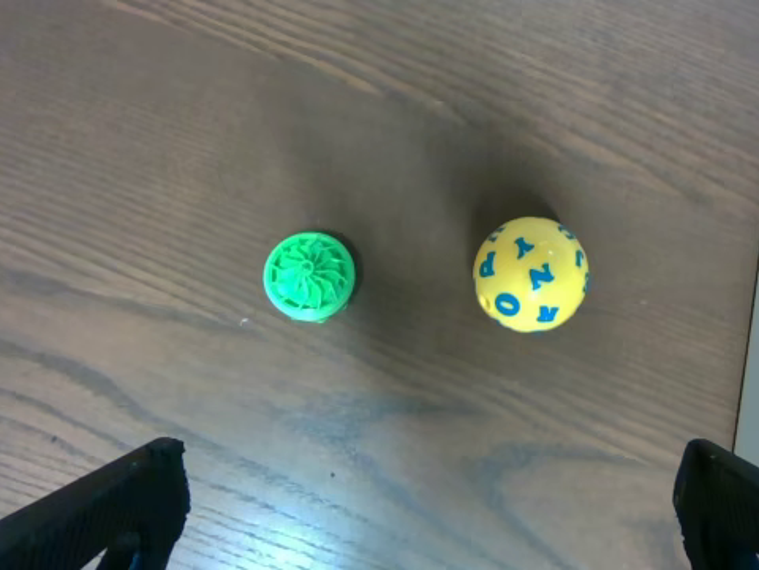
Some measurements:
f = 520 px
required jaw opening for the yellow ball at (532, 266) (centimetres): 6.2
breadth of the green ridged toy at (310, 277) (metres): 0.051
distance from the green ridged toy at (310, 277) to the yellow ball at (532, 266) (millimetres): 122
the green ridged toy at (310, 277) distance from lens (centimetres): 29.0
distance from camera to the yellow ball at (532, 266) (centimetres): 26.6
